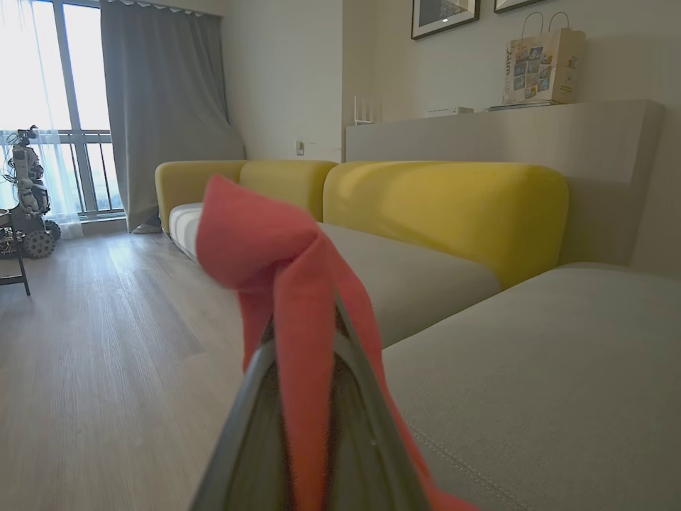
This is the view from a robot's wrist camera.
foreground pick, point (399,225) vs point (142,233) = point (399,225)
larger camera distance point (140,384) or point (274,91) = point (274,91)
spatial distance point (568,342) to point (622,372) (metres) = 0.1
farther of point (568,342) and point (196,55) = point (196,55)
